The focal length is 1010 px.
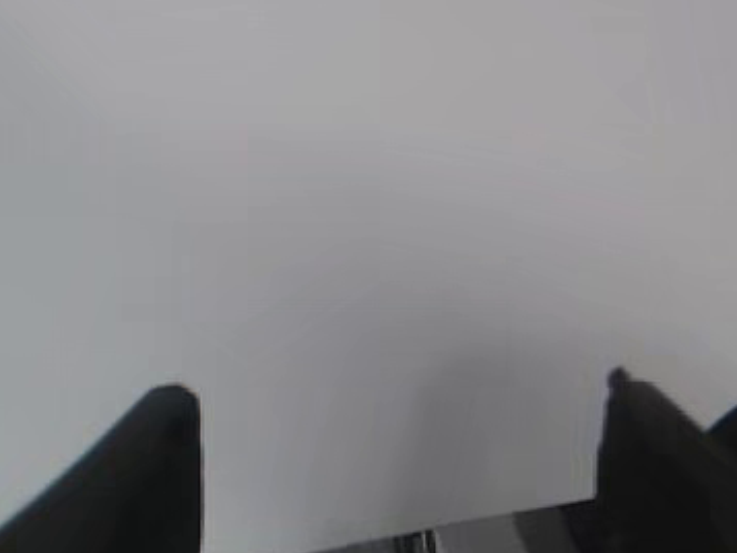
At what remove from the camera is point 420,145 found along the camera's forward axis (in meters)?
0.315

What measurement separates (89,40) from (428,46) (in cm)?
10.4

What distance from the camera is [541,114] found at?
31.4 centimetres

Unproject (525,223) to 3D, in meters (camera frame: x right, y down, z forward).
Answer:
(0.049, -0.017, 0.318)

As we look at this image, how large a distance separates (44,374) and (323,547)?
10.3cm

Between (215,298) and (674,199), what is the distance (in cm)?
14.7

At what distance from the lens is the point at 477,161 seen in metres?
0.316

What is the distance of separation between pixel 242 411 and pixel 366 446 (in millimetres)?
41

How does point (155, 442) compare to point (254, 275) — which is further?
point (254, 275)

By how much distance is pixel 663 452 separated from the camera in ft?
0.328

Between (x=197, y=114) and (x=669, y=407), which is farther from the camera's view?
(x=197, y=114)

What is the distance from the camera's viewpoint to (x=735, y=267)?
0.321m

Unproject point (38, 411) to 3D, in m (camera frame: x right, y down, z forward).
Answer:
(-0.103, 0.042, 0.325)

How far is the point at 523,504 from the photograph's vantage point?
0.331 metres

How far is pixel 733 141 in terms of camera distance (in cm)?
31.5

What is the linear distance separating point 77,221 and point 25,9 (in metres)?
0.067

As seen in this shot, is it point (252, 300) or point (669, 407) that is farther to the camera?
point (252, 300)

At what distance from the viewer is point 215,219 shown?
1.040ft

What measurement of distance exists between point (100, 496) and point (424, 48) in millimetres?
238

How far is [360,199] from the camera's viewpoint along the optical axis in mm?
317

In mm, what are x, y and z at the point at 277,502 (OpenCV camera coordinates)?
(-29, 71, 330)
